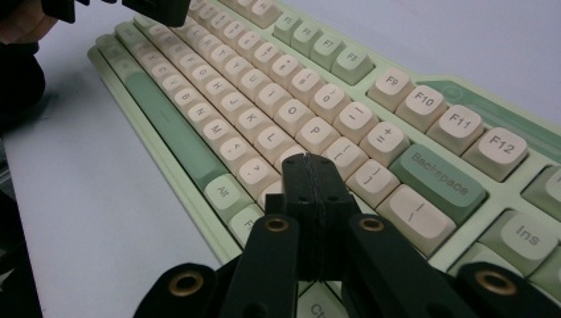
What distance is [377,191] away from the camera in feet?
0.41

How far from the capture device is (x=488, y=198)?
12.0 cm

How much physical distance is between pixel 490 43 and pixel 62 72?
14.41 inches

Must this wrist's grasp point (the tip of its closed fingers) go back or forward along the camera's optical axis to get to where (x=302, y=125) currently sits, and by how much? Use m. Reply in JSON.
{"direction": "forward", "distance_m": 0.041}

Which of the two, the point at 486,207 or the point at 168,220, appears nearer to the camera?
the point at 486,207

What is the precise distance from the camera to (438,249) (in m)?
0.11

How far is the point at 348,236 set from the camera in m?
0.07

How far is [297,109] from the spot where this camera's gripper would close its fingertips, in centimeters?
5.6

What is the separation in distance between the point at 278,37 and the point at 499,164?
0.482 feet

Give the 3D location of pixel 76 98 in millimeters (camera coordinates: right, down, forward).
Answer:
(-180, -53, 252)

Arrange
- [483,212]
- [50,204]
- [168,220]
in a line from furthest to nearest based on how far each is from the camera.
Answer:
[50,204] > [168,220] > [483,212]

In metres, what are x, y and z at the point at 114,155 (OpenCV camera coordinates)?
(-0.120, -0.002, 0.207)

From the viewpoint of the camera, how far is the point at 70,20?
0.620ft

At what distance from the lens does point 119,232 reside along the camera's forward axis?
0.17m

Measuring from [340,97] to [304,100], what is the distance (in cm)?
2.1

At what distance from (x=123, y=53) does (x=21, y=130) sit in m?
0.11

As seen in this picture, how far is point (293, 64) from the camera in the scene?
0.561 feet

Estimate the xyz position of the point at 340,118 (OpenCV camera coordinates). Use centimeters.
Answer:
(3.1, -2.0, 14.5)

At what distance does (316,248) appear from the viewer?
2.92 inches

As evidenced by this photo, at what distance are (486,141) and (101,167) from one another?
230 millimetres

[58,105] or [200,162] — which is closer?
[200,162]

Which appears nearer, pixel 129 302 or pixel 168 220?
pixel 129 302

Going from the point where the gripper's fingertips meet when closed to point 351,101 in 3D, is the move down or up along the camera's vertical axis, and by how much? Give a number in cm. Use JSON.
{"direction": "up", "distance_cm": 3.7}

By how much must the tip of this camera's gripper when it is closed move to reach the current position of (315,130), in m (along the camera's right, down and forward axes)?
(0.009, -0.021, 0.035)

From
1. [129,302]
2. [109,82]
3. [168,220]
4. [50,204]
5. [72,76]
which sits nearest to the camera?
[129,302]

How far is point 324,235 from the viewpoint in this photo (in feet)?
0.24

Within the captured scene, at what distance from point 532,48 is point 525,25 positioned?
0.93 inches
